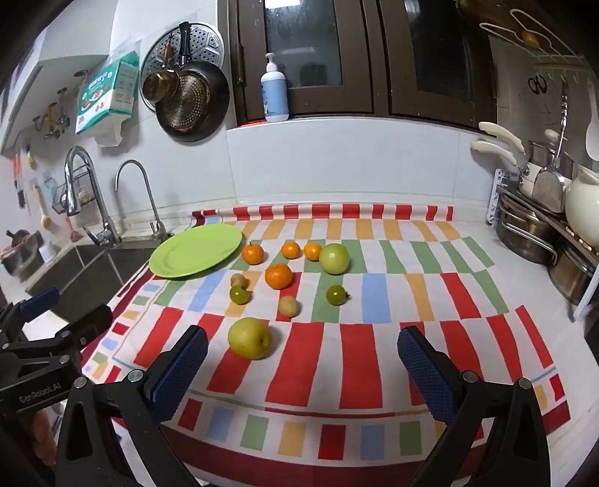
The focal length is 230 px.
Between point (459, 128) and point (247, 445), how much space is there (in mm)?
782

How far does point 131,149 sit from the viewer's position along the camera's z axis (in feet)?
1.733

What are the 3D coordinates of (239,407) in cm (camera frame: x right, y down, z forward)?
(-6.6, 15.5, 19.7)

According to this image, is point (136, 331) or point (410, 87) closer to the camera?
point (136, 331)

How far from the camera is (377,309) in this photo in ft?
0.994

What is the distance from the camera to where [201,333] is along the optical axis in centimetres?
9.5

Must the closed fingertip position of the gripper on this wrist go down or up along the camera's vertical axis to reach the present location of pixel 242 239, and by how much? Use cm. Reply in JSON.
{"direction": "up", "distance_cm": 7.7}

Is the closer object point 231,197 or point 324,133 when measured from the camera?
point 324,133

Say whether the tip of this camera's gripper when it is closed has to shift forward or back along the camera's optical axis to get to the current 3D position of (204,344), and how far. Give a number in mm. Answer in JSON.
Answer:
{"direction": "back", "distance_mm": 32}

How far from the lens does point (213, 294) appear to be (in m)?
0.355

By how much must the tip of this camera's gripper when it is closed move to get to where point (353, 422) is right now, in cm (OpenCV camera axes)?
(4.8, 12.1, 4.7)

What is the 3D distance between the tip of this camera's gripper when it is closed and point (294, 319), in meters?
0.179

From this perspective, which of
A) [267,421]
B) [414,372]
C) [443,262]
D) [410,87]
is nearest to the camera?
[414,372]

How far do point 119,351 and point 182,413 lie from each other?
0.534ft

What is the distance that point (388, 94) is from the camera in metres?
0.455

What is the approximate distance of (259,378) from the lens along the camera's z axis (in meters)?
0.228

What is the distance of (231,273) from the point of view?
15.79 inches

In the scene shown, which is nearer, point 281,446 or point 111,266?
point 281,446

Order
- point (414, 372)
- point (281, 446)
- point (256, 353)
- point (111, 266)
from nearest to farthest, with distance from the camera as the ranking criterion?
point (414, 372) → point (281, 446) → point (256, 353) → point (111, 266)

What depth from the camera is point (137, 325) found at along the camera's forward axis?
0.294 m

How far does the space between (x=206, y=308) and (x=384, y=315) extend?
0.261m

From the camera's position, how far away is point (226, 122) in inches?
19.33

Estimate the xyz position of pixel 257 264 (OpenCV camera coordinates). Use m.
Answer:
(-0.083, 0.013, 0.419)

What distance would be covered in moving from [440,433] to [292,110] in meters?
0.683

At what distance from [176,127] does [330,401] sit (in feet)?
2.114

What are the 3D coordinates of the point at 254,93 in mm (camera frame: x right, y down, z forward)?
(-130, -436, 492)

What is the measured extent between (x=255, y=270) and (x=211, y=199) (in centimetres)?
32.9
